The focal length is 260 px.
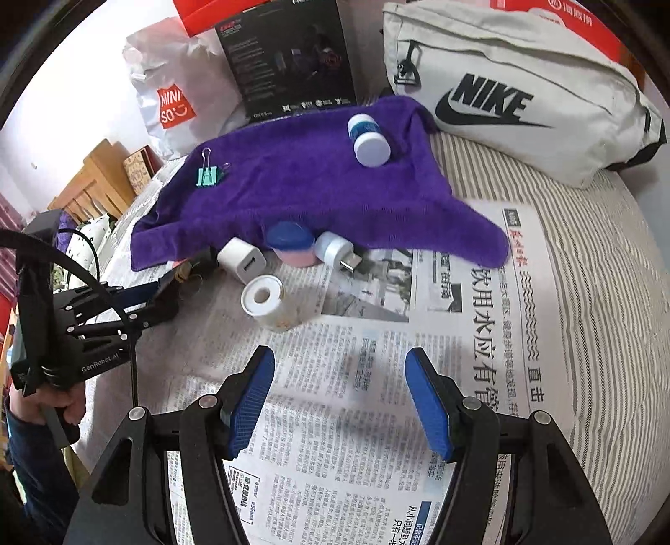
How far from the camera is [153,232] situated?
0.729ft

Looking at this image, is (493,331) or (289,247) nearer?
(493,331)

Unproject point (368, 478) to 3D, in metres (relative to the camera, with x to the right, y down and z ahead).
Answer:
(0.016, 0.108, 0.115)

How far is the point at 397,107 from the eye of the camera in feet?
0.858

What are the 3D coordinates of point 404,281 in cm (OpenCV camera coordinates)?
(4.5, -0.3, 18.0)

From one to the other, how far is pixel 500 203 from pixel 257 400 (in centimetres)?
23.6

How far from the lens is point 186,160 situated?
31.6 centimetres

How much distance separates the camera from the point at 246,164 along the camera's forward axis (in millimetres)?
310

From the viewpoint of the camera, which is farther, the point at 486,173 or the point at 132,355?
the point at 486,173

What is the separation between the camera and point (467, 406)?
0.071 m

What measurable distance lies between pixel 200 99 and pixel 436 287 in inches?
18.54

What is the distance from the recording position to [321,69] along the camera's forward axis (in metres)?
0.307

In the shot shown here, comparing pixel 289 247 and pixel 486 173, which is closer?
pixel 289 247

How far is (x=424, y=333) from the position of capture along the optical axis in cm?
15.6

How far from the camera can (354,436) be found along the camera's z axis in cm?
12.8

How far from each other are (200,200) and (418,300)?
0.955 feet

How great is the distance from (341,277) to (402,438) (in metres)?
0.119

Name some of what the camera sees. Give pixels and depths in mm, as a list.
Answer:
- white USB adapter [336, 252]: 178 mm
- tape roll [268, 302]: 156 mm
- jar [291, 243]: 179 mm
